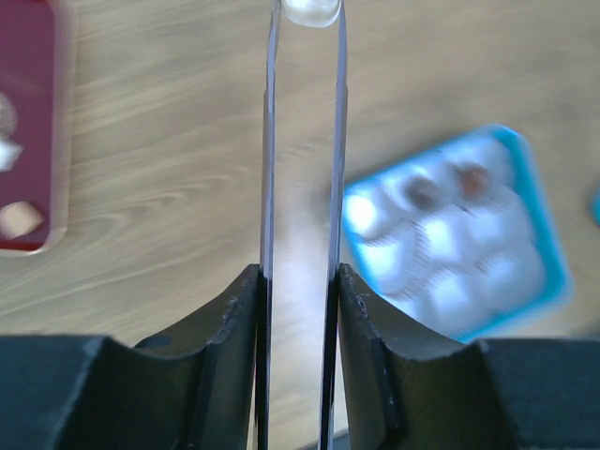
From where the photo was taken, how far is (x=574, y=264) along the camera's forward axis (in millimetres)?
424

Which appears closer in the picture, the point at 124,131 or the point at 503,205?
the point at 124,131

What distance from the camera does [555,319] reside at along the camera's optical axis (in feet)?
1.40

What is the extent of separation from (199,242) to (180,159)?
84 mm

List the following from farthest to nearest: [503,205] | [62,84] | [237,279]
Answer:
[503,205] > [62,84] > [237,279]

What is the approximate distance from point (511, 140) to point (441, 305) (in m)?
0.18

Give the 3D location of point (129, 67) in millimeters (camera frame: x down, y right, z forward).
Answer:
(-156, -168, 352)

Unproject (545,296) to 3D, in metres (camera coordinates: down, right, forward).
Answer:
(0.070, 0.247, 0.371)

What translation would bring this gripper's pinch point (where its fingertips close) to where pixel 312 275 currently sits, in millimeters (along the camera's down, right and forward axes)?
(32, 12, 238)

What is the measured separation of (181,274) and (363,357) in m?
0.32

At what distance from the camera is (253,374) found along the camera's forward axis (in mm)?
121

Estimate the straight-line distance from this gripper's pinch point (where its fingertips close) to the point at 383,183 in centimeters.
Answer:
24.1

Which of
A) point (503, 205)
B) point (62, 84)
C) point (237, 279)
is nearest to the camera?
point (237, 279)

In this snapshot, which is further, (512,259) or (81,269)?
(512,259)

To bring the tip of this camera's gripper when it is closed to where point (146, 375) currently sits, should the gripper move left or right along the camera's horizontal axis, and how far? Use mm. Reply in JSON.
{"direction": "left", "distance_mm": 18}

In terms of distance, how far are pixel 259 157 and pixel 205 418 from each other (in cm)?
32.6

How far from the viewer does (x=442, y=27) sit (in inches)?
15.16

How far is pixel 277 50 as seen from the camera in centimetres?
36.7

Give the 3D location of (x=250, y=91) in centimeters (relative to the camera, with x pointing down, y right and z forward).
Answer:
(-13.7, -5.3, 36.7)

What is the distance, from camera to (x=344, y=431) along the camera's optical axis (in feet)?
1.32

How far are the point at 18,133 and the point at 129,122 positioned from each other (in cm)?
10.1

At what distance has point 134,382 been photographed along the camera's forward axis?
0.147 feet

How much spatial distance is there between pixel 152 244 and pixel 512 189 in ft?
1.23

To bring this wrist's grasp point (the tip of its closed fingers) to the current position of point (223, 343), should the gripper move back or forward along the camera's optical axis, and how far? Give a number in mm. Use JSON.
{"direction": "back", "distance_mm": 74}

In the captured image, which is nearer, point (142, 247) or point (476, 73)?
point (142, 247)

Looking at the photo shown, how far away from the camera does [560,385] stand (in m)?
0.03

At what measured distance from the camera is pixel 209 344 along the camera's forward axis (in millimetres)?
70
